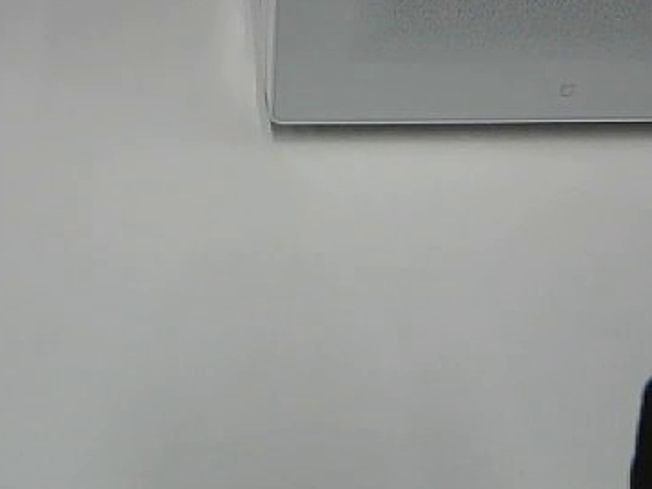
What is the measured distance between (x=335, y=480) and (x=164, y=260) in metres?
0.14

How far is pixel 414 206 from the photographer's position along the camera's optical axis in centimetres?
46.8

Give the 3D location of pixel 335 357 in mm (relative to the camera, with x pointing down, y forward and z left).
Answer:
(51, 408, -4)

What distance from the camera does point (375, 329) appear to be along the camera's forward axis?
419 millimetres

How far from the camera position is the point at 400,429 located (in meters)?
0.39

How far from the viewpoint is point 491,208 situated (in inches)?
18.51

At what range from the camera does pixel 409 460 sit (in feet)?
1.24

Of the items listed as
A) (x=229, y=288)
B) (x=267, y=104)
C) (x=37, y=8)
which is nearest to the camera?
(x=229, y=288)

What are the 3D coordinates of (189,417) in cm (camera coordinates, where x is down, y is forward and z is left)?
(7.4, 38.5, 5.8)

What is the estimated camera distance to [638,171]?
491 mm

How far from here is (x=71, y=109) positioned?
51.0cm

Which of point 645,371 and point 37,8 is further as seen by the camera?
point 37,8

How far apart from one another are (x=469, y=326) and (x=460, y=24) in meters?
0.15

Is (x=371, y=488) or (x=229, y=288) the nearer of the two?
(x=371, y=488)

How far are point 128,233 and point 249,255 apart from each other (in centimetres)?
6.4

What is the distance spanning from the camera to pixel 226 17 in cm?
57.2

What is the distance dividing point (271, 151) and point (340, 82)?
5.8 cm

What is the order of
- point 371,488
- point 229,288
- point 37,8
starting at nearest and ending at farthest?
point 371,488 < point 229,288 < point 37,8

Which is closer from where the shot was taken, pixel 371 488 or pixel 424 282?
pixel 371 488

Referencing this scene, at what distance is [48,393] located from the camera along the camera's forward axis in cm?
38.9

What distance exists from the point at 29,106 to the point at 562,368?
32.4 centimetres

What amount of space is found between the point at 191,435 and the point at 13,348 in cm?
9.4

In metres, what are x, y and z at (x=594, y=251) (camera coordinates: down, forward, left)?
(0.003, 0.454, -0.134)
